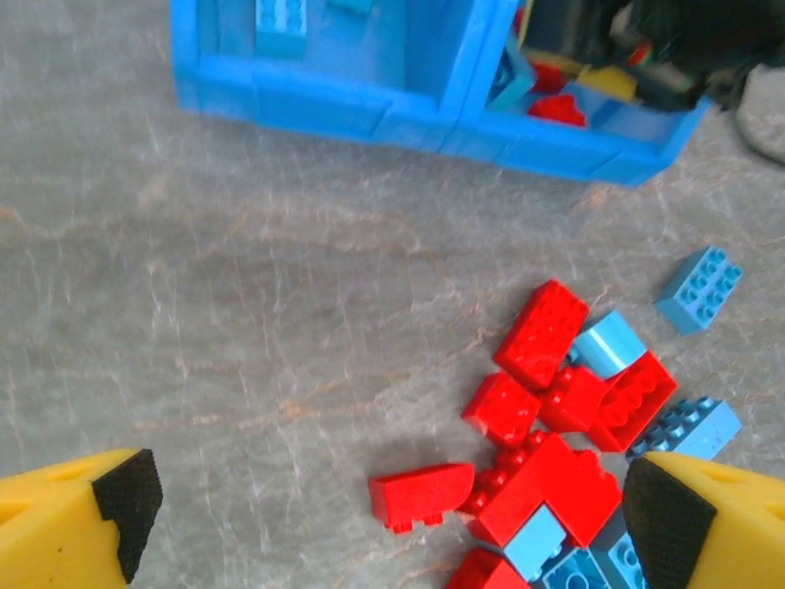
**Question:** Which is farther from the gripper's fingertips, the red lego brick at x=415, y=496 or the small red studded plastic brick at x=532, y=350?
**Answer:** the small red studded plastic brick

**Question:** In the image, is the red lego brick at x=415, y=496 down or up with respect to the light-blue brick at x=696, y=293?
**Answer:** down

**Question:** Someone wants to drag the light-blue brick at x=696, y=293 to the red lego brick at x=415, y=496. Do they drag it right or left in the picture?
**Answer:** left

